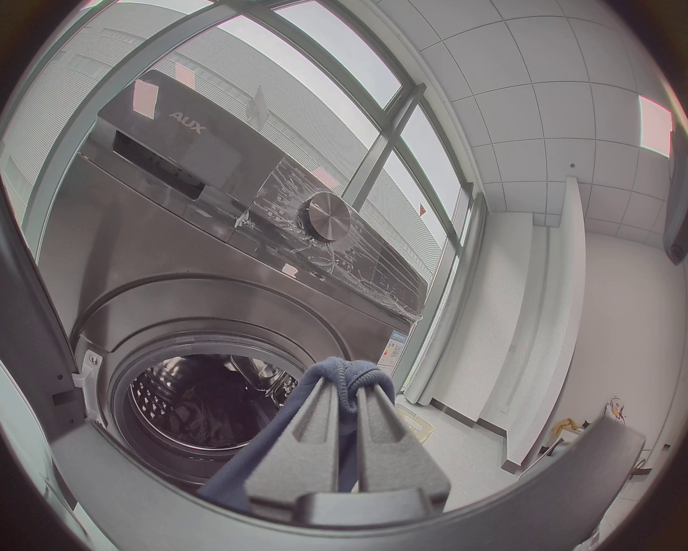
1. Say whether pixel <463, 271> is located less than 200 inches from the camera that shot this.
Yes
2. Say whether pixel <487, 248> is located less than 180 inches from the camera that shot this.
Yes
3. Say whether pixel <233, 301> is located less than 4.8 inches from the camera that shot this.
No
